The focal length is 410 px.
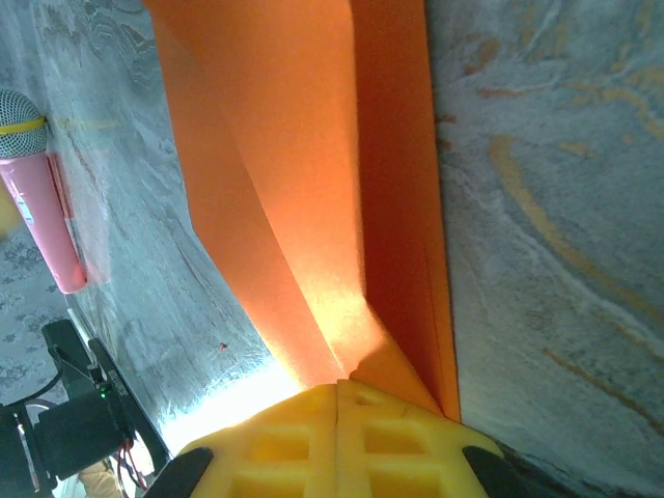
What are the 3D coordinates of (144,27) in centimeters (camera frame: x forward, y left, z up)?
(12.9, 6.1, 7.1)

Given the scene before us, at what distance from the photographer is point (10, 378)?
1.944ft

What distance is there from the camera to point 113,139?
0.190m

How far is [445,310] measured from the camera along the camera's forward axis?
0.066 meters

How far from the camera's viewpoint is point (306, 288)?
0.095 m

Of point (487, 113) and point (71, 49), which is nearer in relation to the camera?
point (487, 113)

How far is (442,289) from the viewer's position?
0.066 m

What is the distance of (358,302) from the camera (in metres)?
0.080

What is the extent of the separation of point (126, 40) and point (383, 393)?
0.489 ft

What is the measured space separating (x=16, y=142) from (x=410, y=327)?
1.171 feet

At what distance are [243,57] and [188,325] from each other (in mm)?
125

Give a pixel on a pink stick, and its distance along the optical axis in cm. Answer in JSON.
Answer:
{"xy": [47, 224], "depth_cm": 34.4}

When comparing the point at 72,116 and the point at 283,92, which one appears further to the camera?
the point at 72,116

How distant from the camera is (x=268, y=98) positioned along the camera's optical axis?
85 millimetres

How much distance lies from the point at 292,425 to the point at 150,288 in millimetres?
163

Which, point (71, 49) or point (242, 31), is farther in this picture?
point (71, 49)

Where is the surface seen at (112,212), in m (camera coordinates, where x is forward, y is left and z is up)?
(0.231, 0.127, 0.021)

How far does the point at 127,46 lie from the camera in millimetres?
145
